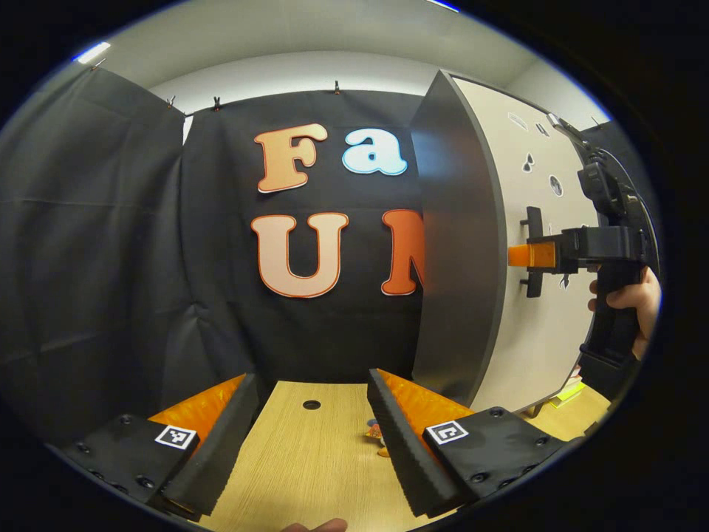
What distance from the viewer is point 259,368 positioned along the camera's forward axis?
0.798m

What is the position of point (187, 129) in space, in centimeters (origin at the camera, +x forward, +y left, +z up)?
(65.8, 66.8, 68.3)

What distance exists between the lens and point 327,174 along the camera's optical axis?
2.510 feet

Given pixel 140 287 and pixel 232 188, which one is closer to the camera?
pixel 140 287

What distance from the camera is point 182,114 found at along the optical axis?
2.028ft

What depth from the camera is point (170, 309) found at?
0.586m

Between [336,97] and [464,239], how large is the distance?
0.876 m

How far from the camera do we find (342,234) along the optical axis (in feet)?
2.497

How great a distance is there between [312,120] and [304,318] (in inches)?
33.81

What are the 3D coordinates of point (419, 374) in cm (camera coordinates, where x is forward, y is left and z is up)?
(59.2, -19.8, -34.1)

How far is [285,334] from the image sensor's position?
78.0 cm

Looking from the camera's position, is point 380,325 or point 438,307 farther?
point 380,325

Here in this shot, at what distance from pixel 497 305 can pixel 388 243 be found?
0.488 m

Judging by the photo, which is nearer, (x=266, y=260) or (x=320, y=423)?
(x=320, y=423)

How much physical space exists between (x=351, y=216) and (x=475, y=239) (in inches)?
18.23

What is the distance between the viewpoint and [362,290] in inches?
30.21

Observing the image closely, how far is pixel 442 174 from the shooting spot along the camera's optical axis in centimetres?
47.0

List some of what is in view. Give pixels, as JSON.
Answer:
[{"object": "handle", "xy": [532, 277]}, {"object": "wooden table", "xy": [294, 458]}]
